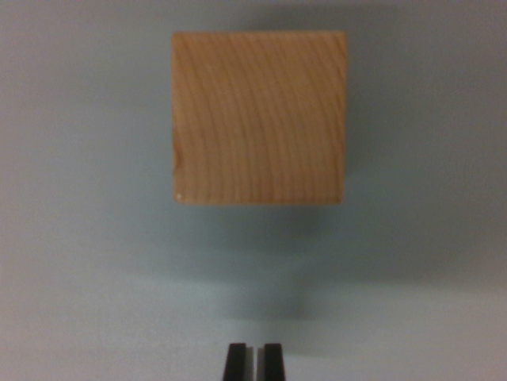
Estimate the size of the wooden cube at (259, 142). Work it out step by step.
Real span ≈ 4.3 cm
Edges: (259, 32), (259, 203)
Span in the image = 203 - 32 = 171 px
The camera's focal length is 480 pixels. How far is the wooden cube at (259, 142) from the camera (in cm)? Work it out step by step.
Distance = focal length · real span / span in the image = 480 · 4.3 / 171 = 12.1 cm
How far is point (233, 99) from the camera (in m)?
0.12
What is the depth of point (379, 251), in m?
0.17
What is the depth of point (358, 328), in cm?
17.2
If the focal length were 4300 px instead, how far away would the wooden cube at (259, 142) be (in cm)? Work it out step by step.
Distance = focal length · real span / span in the image = 4300 · 4.3 / 171 = 108.1 cm
